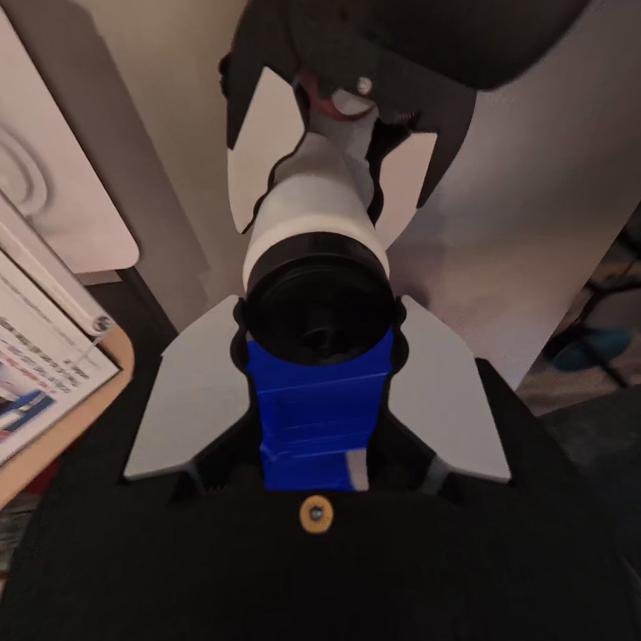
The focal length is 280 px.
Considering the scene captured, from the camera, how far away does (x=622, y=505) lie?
21.6 cm

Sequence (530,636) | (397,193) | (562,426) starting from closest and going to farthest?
(530,636)
(397,193)
(562,426)

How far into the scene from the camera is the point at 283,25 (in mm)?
107

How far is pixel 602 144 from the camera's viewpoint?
0.875 ft

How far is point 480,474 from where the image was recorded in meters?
0.059

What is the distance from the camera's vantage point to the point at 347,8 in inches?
3.96

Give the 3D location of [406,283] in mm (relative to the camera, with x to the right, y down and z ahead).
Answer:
(113, -50, 369)

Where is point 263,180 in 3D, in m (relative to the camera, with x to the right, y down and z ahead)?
(-0.031, -0.077, 0.153)

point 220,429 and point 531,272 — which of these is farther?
point 531,272

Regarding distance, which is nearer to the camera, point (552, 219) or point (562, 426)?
point (562, 426)

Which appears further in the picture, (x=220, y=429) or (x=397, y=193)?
(x=397, y=193)

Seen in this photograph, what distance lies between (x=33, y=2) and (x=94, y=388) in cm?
27.3

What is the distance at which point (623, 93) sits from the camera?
240mm

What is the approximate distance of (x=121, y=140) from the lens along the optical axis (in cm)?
24.4

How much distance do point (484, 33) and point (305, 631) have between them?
96 mm

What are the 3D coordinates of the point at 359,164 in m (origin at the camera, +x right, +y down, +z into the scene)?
(0.037, -0.150, 0.267)

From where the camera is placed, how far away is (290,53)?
0.372 ft

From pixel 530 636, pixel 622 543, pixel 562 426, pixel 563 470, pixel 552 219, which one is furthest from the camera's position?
pixel 552 219

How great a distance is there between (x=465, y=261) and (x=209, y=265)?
31.4 cm

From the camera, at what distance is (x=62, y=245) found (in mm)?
302

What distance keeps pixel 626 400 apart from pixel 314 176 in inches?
12.87

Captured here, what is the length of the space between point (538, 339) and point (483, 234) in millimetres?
255

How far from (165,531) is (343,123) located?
290 millimetres
